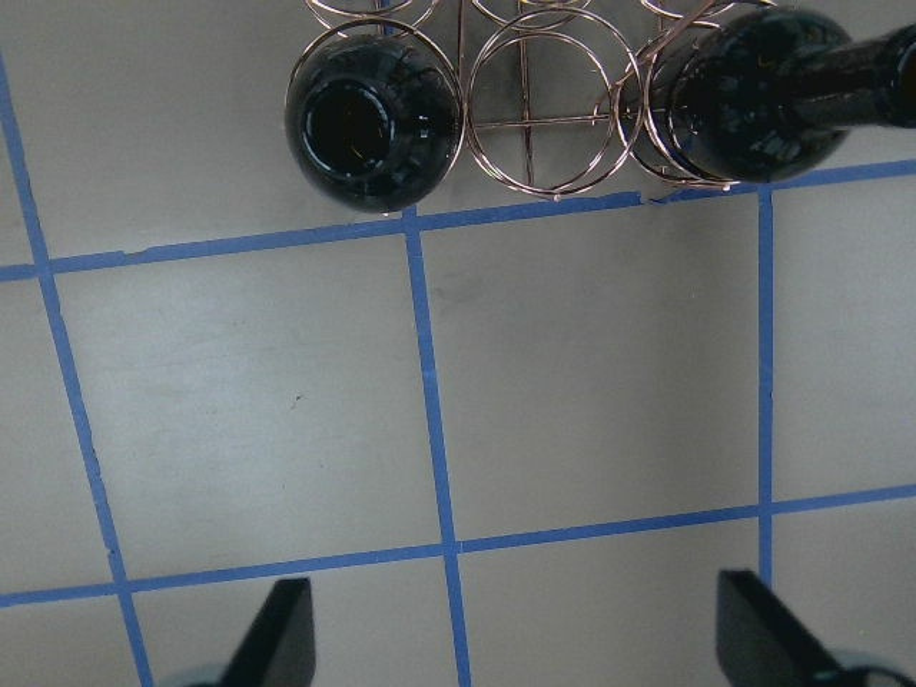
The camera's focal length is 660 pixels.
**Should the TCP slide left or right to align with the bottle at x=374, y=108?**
Left.

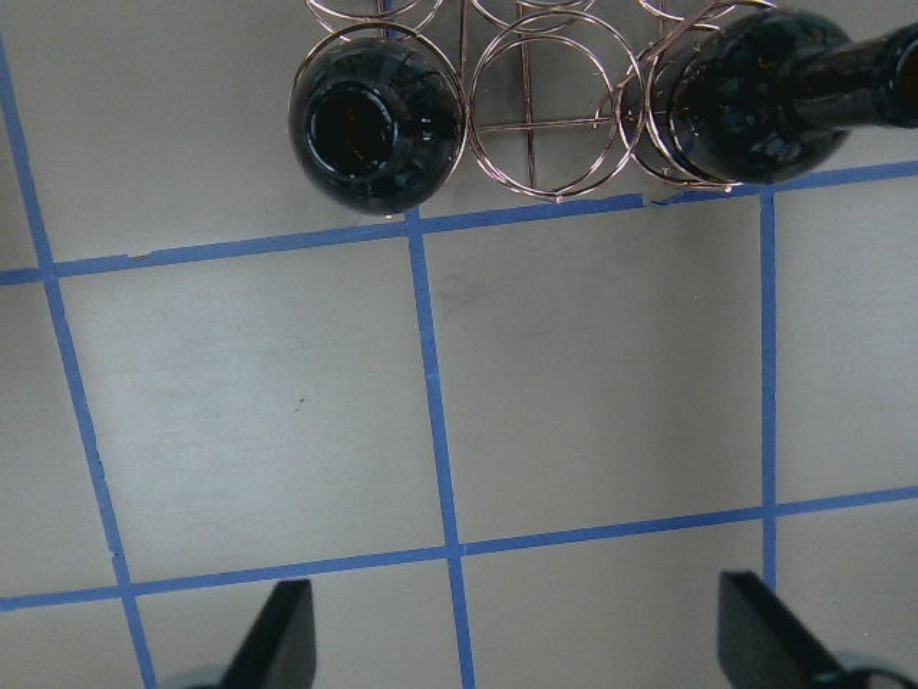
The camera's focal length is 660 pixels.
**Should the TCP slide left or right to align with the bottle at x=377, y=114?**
Left.

